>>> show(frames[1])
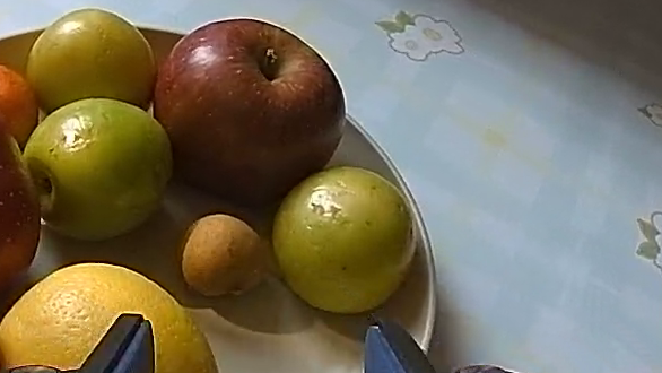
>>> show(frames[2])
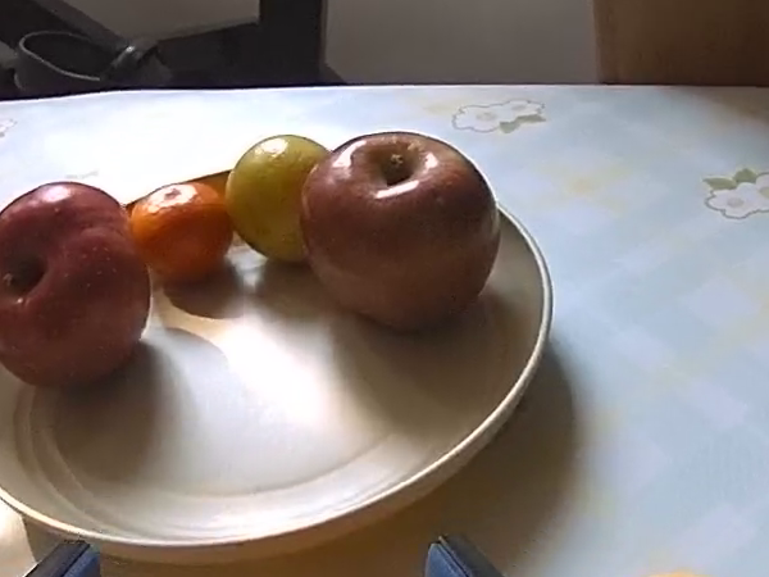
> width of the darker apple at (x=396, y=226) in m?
0.063
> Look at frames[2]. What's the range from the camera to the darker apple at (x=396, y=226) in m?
0.284
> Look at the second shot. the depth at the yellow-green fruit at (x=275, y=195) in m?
0.338
